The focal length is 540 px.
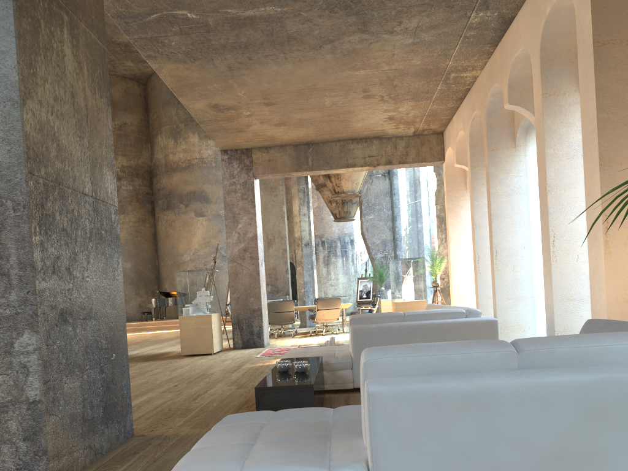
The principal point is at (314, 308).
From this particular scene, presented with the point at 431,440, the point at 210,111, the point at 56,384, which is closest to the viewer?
the point at 431,440

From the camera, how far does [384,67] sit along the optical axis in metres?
7.05

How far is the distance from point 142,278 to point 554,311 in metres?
22.4

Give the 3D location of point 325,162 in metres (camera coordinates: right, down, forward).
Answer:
(0.23, -2.79, 10.29)

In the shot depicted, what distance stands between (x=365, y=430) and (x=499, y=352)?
530 mm

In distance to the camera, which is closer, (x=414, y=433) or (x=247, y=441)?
(x=414, y=433)

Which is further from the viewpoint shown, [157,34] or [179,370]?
[179,370]

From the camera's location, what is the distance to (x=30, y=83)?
111 inches

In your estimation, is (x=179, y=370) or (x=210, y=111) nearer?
(x=179, y=370)

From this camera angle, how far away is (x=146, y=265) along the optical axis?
83.1ft

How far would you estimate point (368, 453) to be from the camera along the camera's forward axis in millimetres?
1738

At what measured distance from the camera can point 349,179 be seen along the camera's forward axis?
14.5 m

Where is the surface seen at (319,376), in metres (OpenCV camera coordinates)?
(0.04, 0.52, 4.10)

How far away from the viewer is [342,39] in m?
6.20

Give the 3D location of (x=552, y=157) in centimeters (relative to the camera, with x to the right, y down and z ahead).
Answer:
(237, -149, 535)

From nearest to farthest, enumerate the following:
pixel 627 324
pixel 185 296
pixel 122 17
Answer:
pixel 627 324 → pixel 122 17 → pixel 185 296

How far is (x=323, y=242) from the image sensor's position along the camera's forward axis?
23726mm

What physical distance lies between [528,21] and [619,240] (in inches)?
108

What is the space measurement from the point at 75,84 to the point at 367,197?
45.5 feet

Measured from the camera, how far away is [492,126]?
734 cm

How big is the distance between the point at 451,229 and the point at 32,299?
8657 mm

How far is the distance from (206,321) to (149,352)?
2040mm

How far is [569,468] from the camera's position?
168 cm
